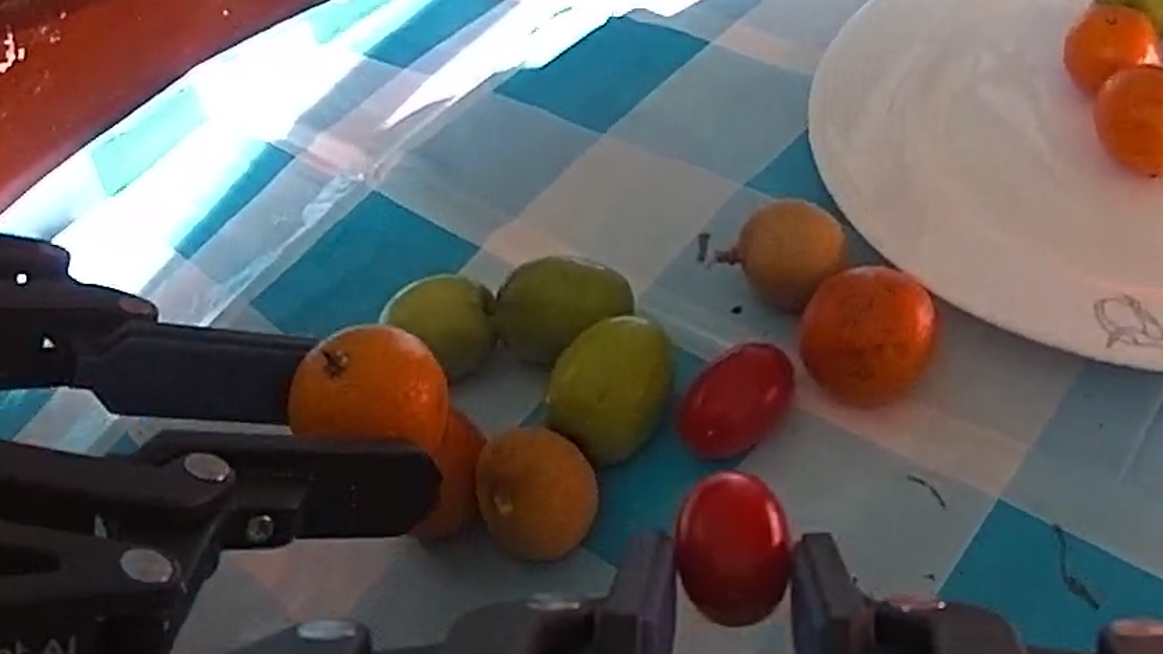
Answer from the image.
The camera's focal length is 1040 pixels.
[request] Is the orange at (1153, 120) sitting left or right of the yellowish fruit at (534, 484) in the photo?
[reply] Right.
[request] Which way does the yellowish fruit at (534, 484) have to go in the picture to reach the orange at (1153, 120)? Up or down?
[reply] Up.
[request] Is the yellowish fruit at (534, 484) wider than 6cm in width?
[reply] No.
